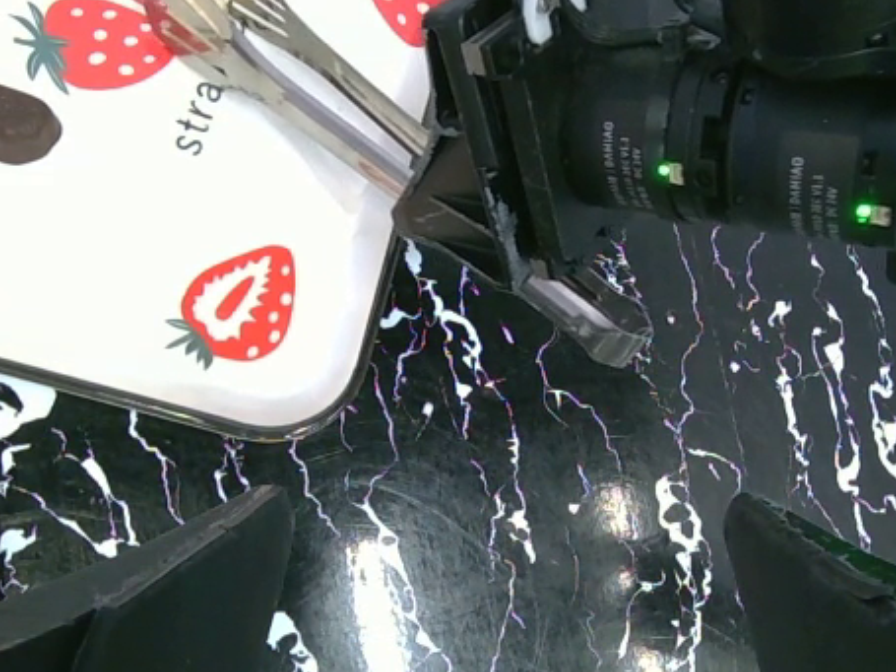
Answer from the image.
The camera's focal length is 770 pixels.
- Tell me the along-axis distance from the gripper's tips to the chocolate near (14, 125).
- About 21.9 cm, forward only.
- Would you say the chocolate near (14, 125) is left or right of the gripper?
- From what I can see, left.
